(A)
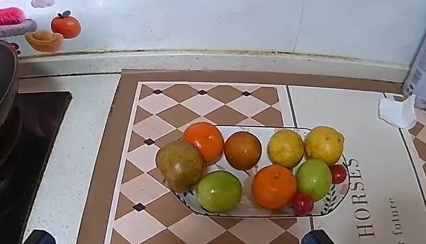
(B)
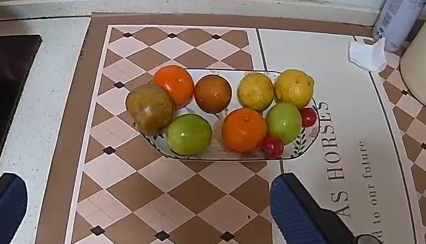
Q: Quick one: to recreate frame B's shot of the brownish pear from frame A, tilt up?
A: no
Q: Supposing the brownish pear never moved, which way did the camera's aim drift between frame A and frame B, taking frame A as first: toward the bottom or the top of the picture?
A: the bottom
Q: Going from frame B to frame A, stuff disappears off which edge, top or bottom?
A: bottom
